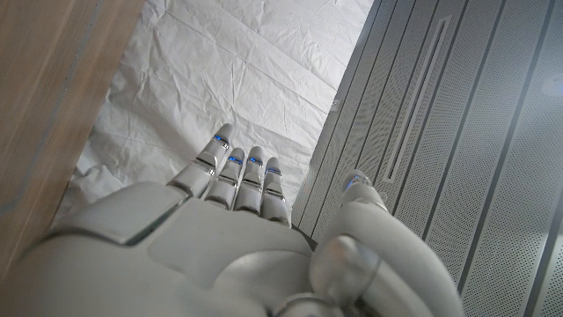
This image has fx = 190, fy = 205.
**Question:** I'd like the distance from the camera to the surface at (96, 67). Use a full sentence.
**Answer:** From where the picture was taken, the surface at (96, 67) is about 45.9 centimeters away.

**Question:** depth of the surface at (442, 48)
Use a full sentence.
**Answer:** The camera depth at the surface at (442, 48) is 137.0 centimeters.

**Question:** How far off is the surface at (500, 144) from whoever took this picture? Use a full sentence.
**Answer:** The estimated depth of the surface at (500, 144) from the camera is 99.1 centimeters.

